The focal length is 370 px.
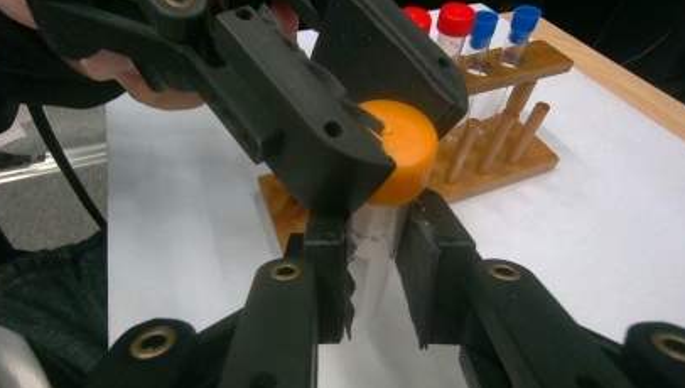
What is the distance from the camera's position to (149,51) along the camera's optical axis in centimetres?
6.8

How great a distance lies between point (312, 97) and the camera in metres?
0.062

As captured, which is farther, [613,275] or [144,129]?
[144,129]

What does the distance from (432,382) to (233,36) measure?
0.674ft

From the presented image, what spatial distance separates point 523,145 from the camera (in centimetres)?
28.2

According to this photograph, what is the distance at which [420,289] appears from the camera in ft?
0.268

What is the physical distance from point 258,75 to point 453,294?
5.8cm

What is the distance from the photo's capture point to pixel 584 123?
14.24 inches

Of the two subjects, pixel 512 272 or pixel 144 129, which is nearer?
pixel 512 272

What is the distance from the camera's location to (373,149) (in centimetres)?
6.2

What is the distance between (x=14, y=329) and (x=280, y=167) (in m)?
0.290

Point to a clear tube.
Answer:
(377, 238)

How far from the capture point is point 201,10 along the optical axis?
2.55 inches

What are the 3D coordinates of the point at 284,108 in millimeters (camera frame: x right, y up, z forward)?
(-10, 14, 62)

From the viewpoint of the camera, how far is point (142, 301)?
226 millimetres

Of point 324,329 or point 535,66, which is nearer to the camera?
point 324,329

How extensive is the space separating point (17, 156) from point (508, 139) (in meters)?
1.405

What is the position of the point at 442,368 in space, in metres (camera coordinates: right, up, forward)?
(0.057, -0.100, 0.209)
